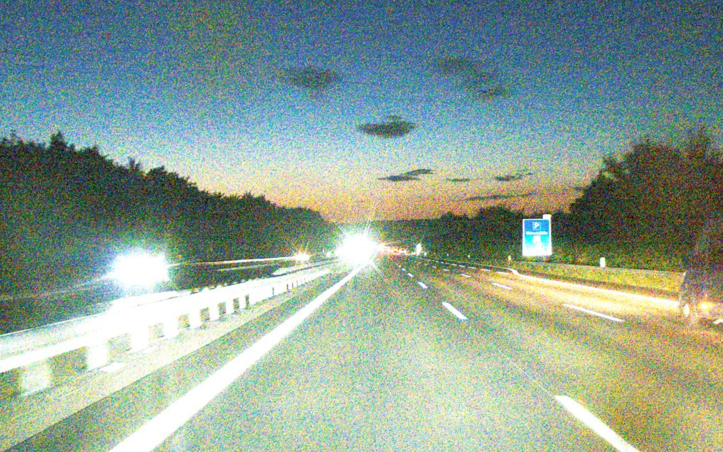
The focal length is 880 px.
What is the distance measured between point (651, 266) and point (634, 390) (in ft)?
140

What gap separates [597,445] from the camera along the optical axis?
276 inches

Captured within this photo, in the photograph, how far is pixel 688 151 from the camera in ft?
161

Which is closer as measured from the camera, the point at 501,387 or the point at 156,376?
the point at 501,387

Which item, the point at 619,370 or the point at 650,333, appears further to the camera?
the point at 650,333

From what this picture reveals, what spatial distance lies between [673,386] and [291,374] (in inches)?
183

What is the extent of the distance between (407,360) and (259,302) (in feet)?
47.3

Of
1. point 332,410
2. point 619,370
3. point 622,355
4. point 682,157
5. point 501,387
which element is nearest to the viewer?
point 332,410

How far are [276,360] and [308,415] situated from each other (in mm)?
4348

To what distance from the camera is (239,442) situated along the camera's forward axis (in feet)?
23.4

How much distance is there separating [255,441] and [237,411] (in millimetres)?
1322

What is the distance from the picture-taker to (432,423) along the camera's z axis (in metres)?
7.98

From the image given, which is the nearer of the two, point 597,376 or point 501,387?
point 501,387

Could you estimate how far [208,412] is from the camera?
8.54 metres

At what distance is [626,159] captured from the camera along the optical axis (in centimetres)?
5451

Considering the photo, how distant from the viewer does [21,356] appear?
26.5 feet

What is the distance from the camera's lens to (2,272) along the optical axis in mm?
59505

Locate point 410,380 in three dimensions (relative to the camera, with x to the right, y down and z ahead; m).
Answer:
(0.59, 1.77, 10.51)

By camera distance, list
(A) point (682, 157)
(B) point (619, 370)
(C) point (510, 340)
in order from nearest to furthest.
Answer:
(B) point (619, 370)
(C) point (510, 340)
(A) point (682, 157)

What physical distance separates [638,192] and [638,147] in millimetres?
3200

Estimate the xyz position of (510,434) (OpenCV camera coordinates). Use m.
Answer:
(1.27, 1.70, 7.45)

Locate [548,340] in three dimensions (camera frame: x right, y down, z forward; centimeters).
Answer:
(331, 194, 1547)

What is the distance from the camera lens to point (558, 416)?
27.2ft
